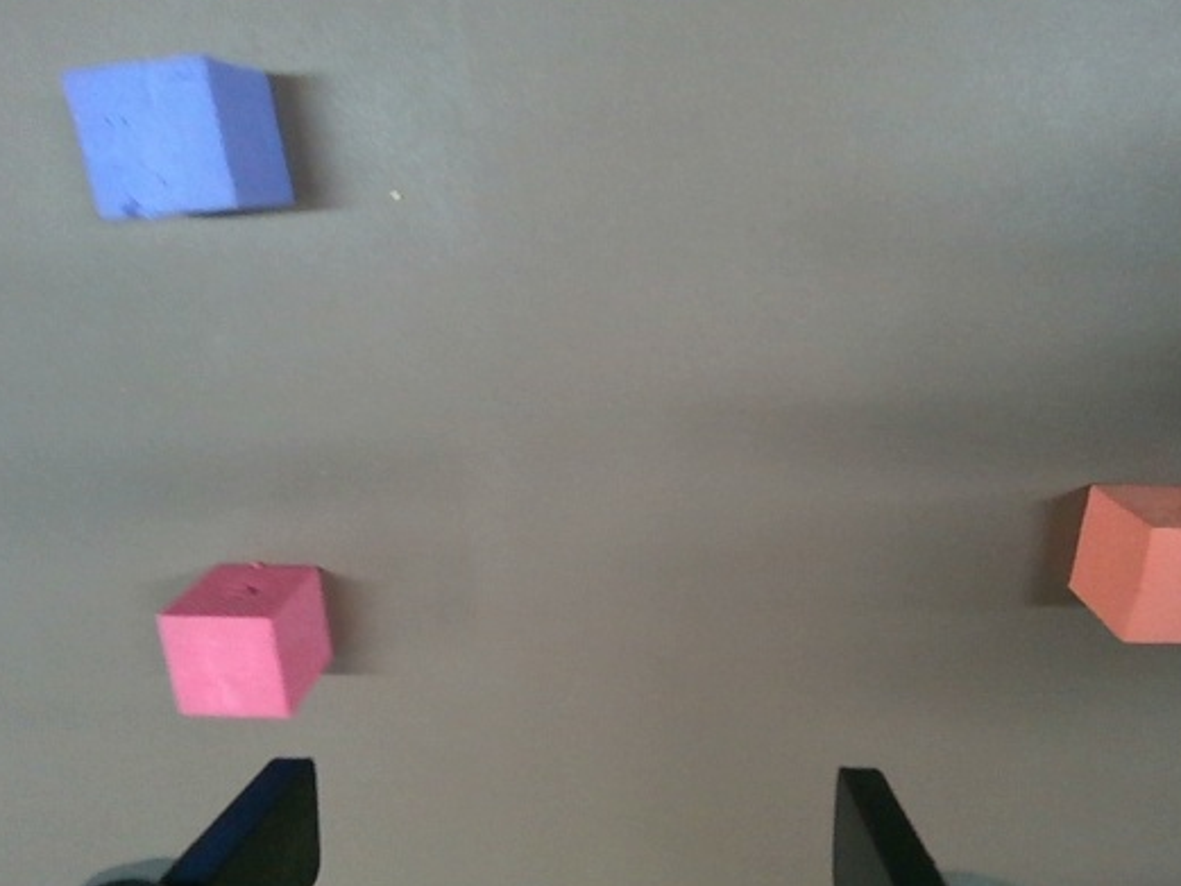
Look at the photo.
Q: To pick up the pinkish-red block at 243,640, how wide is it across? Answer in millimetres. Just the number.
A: 87
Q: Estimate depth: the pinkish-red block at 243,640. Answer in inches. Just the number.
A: 17
